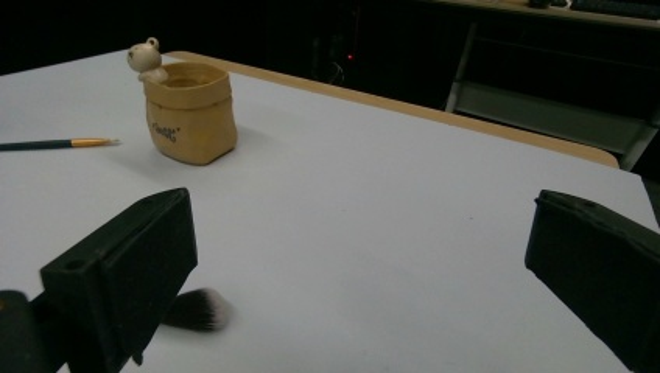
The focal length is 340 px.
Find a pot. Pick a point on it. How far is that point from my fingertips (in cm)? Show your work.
Where the fingertips would meet: pixel (355, 206), depth ~ 11.2 cm
Pot: pixel (189, 115), depth ~ 29.1 cm
Forward = object depth - fingertip depth = 29.1 - 11.2 = 17.9 cm
Right of the fingertips ~ -13.0 cm
Down from the fingertips ~ -6.8 cm
Total distance = sqrt(forward**2 + right**2 + down**2) = sqrt(17.9**2 + (-13.0)**2 + (-6.8)**2) = 23.1 cm
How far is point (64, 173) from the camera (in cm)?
30.2
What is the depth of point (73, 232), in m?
0.242
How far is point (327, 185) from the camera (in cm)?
30.6
